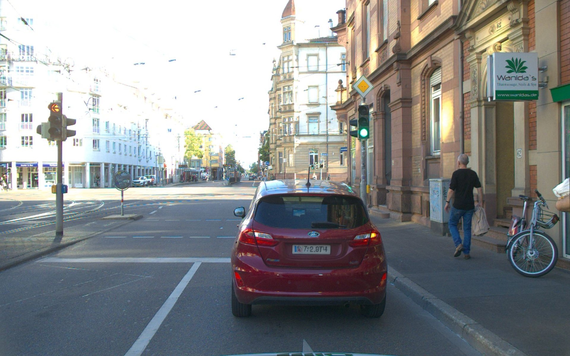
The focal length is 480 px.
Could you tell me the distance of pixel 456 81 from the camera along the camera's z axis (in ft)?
37.1

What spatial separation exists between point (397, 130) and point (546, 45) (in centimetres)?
747

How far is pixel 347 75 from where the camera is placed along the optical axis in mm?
24120

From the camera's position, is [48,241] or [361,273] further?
[48,241]

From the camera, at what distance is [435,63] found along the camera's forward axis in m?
12.7

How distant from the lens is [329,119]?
6235 centimetres

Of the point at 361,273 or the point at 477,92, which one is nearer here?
the point at 361,273

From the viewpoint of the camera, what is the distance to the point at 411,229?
12.7 meters

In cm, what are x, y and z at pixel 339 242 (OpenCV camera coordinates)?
(48, 63, 467)

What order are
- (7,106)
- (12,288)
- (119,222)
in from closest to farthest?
(12,288)
(119,222)
(7,106)

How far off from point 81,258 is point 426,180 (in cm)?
907

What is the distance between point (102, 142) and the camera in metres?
68.6

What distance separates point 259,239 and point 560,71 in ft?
18.1

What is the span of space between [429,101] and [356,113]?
721 cm

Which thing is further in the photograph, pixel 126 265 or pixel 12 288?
pixel 126 265

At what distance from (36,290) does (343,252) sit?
14.3 ft

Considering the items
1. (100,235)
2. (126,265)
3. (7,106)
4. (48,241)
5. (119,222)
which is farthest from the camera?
(7,106)

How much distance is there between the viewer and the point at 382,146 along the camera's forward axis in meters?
17.2

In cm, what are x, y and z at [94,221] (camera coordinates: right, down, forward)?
(-633, 143, 1557)

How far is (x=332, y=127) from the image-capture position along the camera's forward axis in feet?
204

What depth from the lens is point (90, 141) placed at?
66026 millimetres

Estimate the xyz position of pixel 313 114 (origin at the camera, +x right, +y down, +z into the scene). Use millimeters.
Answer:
(3172, -7496, 62541)

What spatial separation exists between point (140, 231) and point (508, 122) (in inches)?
372
